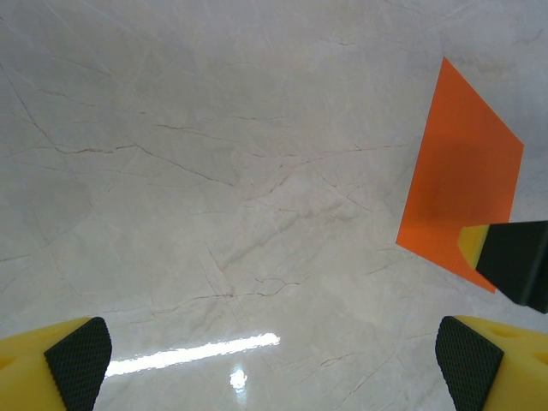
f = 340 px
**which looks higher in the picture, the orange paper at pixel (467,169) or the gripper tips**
The orange paper at pixel (467,169).

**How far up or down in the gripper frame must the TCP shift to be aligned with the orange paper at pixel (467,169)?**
4.5 cm down.

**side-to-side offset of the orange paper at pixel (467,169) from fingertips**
20.6 cm right.

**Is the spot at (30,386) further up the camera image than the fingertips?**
No.

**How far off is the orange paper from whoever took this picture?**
34.8 cm.

